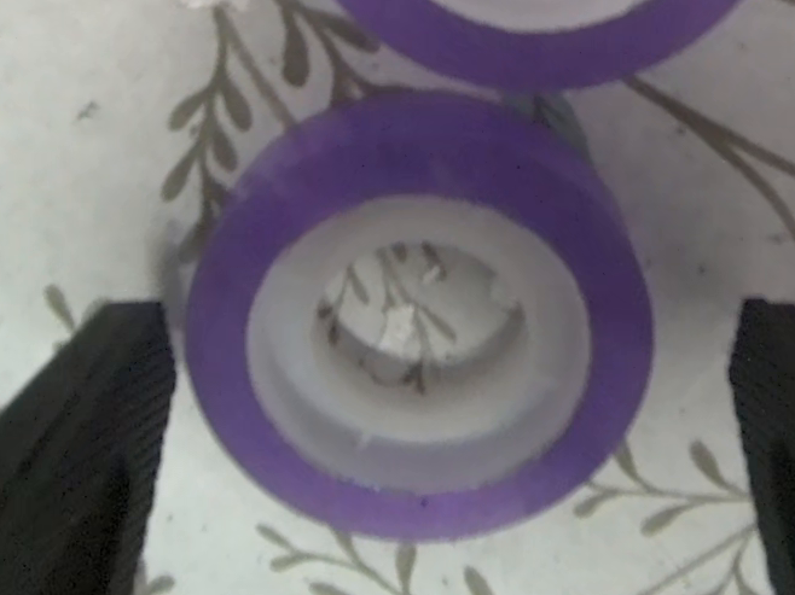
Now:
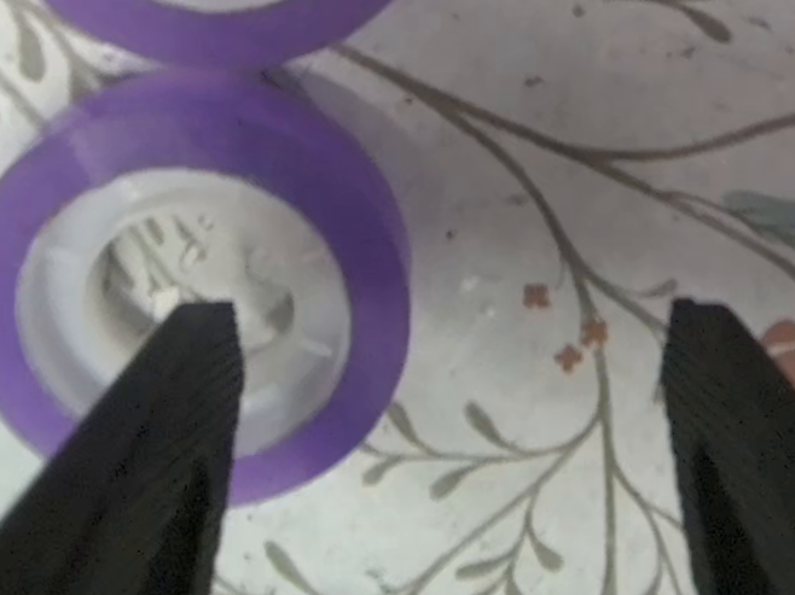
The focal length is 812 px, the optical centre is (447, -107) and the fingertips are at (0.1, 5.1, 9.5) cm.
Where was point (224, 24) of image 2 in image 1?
[525, 45]
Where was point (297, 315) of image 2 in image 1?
[528, 346]
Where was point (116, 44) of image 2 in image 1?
[404, 56]
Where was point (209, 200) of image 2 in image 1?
[455, 223]
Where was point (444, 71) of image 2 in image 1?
[721, 103]
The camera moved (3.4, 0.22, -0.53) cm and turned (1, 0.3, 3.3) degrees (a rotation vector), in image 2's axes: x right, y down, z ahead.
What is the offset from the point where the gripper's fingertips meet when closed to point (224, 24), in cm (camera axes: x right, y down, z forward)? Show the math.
In image 1: (525, 45)
Lens distortion: small
Without the rotation = (525, 45) rotated by (-1, -0.3, -3.3) degrees = (530, 55)
Shift in x = 530 − 224 = 306 px
Pixels from centre = 530 − 447 = 83 px
Depth = (focal length × move right − pixels from centre × move ahead) / shift = (812 × 3.4 − 83 × (-0.53)) / 306 = (2760.8 − (-43.99)) / 306 = 2804.79 / 306 = 9.2 cm
Right of the camera = (x − centre x) × depth / focal length = (224 − 447) × 9.2 / 812 = -2.5 cm
Down from the camera = (y − centre y) × depth / focal length = (24 − (-107)) × 9.2 / 812 = 1.5 cm
Offset = (right, down, depth) − fingertips = (-2.5, 1.5, 9.2) − (0.1, 5.1, 9.5) = (-2.6, -3.6, -0.3) cm
Is that point where the fingertips would close? no
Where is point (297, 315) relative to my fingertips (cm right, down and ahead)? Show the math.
In image 1: (528, 346)
Lens distortion: small
Without the rotation = (528, 346) rotated by (-1, -0.3, -3.3) degrees = (551, 359)
Shift in x = 551 − 297 = 254 px
Pixels from centre = 551 − 447 = 104 px
Depth = (focal length × move right − pixels from centre × move ahead) / shift = (812 × 3.4 − 104 × (-0.53)) / 254 = (2760.8 − (-55.12)) / 254 = 2815.92 / 254 = 11.1 cm
Right of the camera ≈ -2.1 cm
Down from the camera ≈ 5.4 cm
Offset = (right, down, depth) − fingertips = (-2.1, 5.4, 11.1) − (0.1, 5.1, 9.5) = (-2.2, 0.3, 1.6) cm
Is that point where the fingertips would close? maybe
